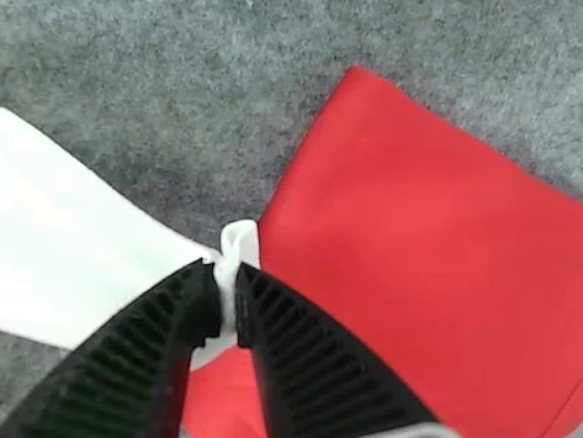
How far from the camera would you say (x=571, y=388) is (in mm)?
234

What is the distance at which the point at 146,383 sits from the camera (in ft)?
0.304

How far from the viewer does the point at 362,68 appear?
0.616 feet

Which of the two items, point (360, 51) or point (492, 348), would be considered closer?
point (360, 51)

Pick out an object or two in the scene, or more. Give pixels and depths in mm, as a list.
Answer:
- red shirt (430,272): 209 mm

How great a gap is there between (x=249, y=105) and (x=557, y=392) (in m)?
0.168

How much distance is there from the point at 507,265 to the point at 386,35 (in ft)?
0.316

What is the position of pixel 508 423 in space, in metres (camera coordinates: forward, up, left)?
(0.233, -0.082, -0.087)

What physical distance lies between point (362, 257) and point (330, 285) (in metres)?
0.015

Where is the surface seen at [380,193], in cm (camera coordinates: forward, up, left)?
(19.7, 0.9, -3.1)

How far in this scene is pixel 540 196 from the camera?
0.692 feet

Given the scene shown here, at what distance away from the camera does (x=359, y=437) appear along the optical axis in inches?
3.23

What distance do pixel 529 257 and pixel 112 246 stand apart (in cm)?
15.2

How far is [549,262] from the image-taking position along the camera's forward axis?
0.218 meters

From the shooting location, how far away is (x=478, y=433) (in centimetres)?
23.1

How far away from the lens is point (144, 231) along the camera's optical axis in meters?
0.156

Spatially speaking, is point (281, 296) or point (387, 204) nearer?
point (281, 296)

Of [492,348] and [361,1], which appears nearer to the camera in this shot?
[361,1]
